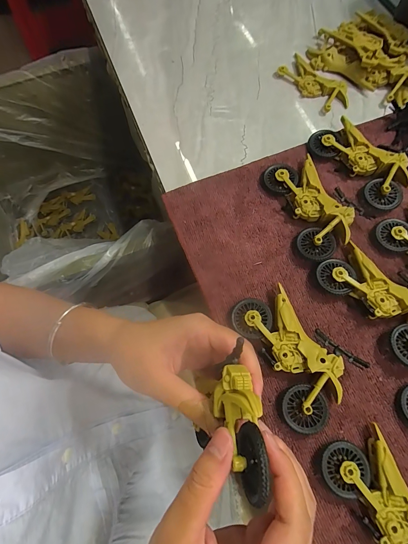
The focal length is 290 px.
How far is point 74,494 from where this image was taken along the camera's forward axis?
0.235 metres

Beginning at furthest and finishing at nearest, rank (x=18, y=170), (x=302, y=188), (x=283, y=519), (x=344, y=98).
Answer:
(x=18, y=170), (x=344, y=98), (x=302, y=188), (x=283, y=519)

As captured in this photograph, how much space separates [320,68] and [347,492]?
0.457 metres

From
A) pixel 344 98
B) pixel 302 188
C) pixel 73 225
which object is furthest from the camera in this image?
pixel 73 225

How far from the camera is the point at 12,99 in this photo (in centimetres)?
56.3

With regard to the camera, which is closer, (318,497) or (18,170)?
(318,497)

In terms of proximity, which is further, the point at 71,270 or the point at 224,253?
the point at 71,270

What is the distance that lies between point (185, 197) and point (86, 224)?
56.1cm

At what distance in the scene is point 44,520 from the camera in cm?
19.3

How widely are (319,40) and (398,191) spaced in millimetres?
256

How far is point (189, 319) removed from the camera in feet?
0.701

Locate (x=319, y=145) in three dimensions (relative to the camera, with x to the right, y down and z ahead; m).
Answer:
(0.127, -0.140, 0.319)

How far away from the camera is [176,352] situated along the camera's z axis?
208 mm

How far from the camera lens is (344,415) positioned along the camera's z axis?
0.793 feet

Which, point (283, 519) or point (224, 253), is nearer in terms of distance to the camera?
point (283, 519)

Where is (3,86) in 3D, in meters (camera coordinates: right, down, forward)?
(-0.376, -0.347, 0.543)

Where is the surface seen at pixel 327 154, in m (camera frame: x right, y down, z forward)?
(0.136, -0.130, 0.319)

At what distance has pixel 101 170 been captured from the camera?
2.606 feet

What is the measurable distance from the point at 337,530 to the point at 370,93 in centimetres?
45.2

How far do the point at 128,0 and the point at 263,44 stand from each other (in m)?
0.228

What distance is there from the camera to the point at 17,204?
2.394ft

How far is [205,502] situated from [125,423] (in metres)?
0.190

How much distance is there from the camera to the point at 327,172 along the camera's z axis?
0.319 metres
